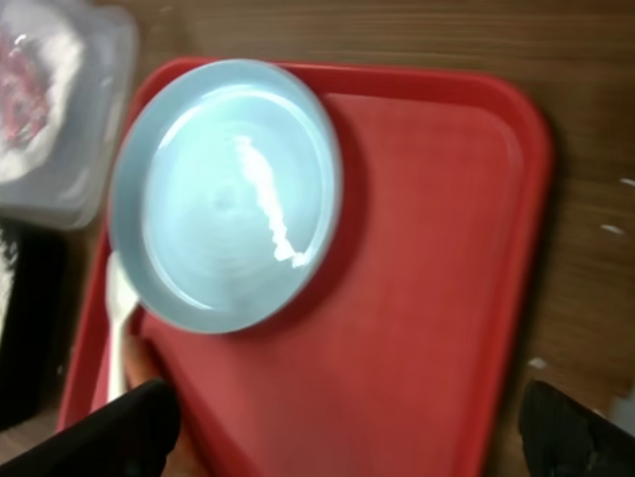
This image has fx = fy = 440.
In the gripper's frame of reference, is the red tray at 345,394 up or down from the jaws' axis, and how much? down 5.0 inches
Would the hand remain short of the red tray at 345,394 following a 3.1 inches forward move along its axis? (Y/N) Y
